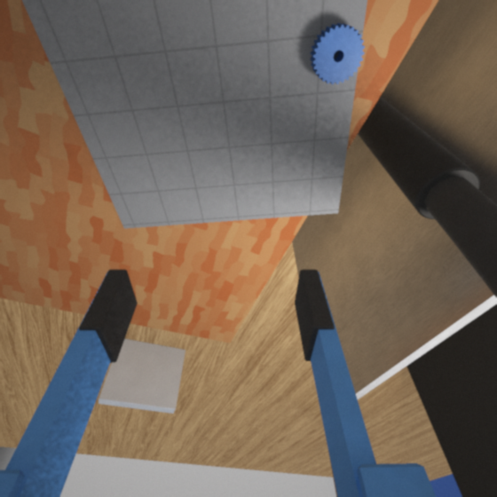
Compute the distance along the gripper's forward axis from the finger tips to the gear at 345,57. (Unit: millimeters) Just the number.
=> 287
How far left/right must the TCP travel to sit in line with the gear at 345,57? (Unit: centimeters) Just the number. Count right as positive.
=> 12.9
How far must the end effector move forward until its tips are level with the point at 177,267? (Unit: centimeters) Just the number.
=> 32.9
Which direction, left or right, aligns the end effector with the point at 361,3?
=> right
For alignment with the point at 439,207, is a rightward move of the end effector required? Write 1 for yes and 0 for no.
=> 1
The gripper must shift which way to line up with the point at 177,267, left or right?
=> left
